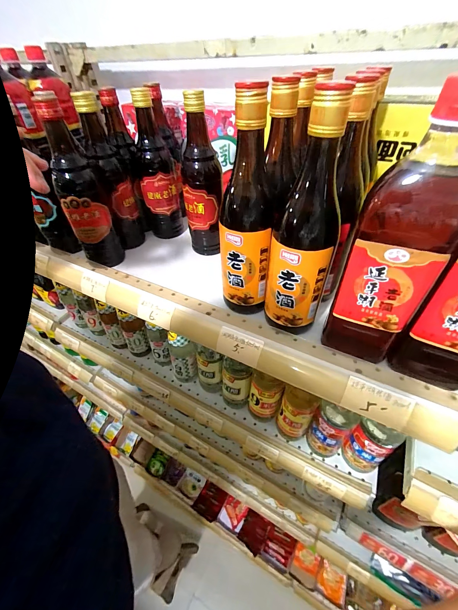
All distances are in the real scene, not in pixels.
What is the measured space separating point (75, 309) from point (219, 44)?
0.68 meters

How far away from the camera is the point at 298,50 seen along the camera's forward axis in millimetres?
421

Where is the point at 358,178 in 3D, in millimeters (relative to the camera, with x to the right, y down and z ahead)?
(149, -145, 302)

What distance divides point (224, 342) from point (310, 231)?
0.590 feet

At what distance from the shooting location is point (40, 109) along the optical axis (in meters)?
0.33

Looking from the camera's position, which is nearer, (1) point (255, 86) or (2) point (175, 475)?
(1) point (255, 86)

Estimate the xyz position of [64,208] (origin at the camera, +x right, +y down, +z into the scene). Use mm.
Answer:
(-246, -145, 395)

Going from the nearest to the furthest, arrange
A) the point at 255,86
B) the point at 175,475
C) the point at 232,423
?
the point at 255,86
the point at 232,423
the point at 175,475

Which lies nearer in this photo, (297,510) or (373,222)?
(373,222)

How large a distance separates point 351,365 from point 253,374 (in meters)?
0.23

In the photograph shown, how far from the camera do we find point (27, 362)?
0.29 meters

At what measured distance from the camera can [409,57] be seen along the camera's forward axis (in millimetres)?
392

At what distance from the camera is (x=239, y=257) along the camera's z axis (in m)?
0.31

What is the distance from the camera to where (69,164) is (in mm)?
365

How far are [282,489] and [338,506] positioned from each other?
0.15 meters

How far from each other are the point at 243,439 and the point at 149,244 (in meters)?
0.46

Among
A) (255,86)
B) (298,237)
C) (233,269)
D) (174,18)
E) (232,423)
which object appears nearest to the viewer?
(255,86)

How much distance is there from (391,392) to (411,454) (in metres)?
0.19

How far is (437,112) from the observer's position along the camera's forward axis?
17.3 cm

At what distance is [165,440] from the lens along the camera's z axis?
113.7cm

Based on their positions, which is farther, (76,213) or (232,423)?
(232,423)

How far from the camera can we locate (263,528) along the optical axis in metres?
1.15

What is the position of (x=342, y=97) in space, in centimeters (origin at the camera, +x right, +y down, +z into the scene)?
(8.4, -15.3, 19.4)
